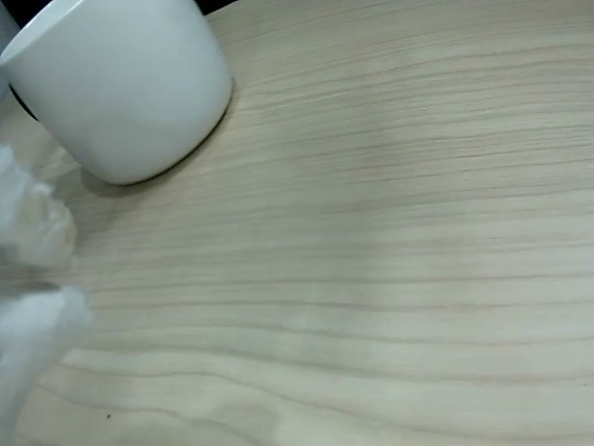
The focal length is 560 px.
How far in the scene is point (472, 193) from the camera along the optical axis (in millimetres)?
140

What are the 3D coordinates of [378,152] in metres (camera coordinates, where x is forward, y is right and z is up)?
(0.165, 0.017, 0.025)

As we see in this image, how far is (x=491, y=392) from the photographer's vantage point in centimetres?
11.1

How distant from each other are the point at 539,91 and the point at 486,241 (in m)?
0.05

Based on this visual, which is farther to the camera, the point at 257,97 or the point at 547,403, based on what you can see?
the point at 257,97

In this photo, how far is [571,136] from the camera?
0.435 feet

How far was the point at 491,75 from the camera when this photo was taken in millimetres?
158

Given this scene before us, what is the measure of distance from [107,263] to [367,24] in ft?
0.47

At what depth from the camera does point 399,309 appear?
0.439 feet

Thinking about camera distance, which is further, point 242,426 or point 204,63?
point 204,63

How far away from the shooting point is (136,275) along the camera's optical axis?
19.9cm

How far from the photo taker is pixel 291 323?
0.489 feet

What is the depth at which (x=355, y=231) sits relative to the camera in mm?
154

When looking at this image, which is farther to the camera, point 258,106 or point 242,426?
point 258,106

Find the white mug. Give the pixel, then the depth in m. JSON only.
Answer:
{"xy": [122, 84], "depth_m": 0.180}

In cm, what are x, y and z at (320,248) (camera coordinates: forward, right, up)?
(15.7, -0.1, -0.4)

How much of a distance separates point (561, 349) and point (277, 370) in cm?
7.4

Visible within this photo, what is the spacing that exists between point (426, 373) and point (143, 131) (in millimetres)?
141
